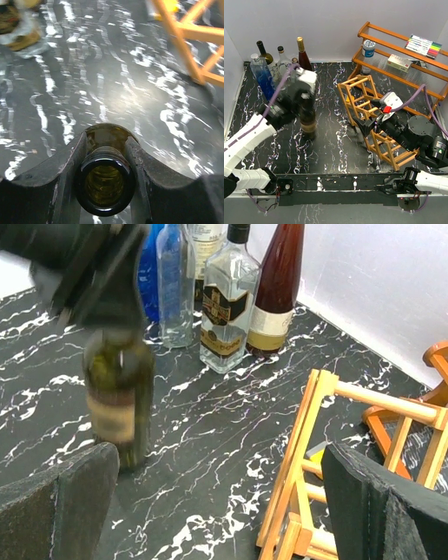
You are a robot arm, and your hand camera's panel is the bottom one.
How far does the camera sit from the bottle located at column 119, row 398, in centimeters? It's about 38.2 centimeters away.
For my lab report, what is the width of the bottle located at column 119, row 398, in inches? I'd estimate 2.7 inches.
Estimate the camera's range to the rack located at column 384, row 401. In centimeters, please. 34.8 centimeters or so.
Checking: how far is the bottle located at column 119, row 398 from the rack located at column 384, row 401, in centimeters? roughly 25.8 centimeters
